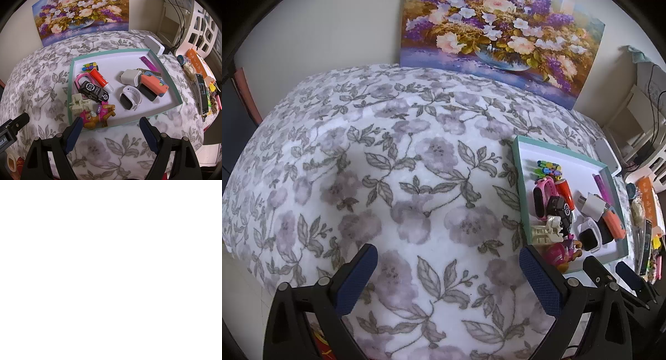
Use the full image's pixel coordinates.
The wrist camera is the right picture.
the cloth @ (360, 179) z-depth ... 24 cm
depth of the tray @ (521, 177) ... 23 cm
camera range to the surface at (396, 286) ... 18 cm
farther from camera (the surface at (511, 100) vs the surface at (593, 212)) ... the surface at (511, 100)
